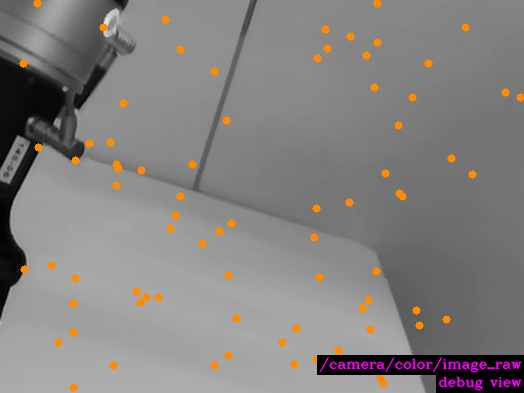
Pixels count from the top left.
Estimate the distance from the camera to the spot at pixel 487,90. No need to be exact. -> 83cm
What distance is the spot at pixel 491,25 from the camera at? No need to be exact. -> 81cm
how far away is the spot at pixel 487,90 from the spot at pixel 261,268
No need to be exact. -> 29cm
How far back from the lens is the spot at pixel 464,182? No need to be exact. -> 86cm
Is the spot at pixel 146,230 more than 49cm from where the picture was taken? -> yes
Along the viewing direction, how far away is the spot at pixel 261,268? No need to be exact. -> 73cm
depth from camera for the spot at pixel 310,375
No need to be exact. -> 58cm
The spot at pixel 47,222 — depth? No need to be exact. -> 67cm
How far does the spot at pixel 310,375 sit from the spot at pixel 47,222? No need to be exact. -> 25cm
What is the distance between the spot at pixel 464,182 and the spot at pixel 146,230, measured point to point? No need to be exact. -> 33cm
